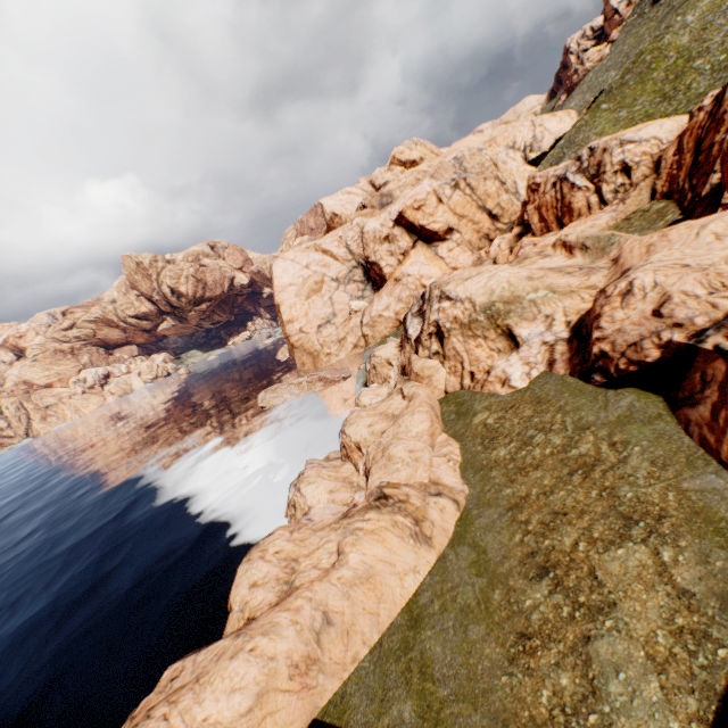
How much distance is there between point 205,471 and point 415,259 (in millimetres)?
42883

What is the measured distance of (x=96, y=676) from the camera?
57.5 ft

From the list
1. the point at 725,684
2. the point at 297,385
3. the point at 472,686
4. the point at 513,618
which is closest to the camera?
the point at 725,684

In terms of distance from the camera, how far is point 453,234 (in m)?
58.7

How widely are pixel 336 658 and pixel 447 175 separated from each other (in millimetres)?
63969

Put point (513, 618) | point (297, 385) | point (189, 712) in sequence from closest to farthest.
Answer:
1. point (189, 712)
2. point (513, 618)
3. point (297, 385)

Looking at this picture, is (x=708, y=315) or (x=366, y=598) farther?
(x=708, y=315)

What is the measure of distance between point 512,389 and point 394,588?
42.4 ft

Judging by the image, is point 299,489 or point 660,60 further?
point 660,60

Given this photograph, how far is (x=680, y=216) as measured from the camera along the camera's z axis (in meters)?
26.6

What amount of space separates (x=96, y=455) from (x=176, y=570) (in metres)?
51.0

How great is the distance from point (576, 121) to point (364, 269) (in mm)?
51119

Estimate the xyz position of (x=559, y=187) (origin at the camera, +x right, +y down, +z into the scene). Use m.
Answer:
(22.76, -20.64, 42.47)

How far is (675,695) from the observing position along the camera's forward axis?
24.9 ft

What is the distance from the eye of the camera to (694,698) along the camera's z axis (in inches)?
291

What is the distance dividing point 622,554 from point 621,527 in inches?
37.3

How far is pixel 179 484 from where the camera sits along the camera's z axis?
35969mm

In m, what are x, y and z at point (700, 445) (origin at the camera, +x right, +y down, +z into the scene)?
(11.04, 2.67, 11.95)

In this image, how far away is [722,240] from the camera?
1702 cm

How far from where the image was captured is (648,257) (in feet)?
63.3

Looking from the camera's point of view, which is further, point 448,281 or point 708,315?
point 448,281

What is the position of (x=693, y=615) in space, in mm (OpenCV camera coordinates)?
(7669, 5867, 8477)

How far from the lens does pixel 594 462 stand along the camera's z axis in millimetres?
13812
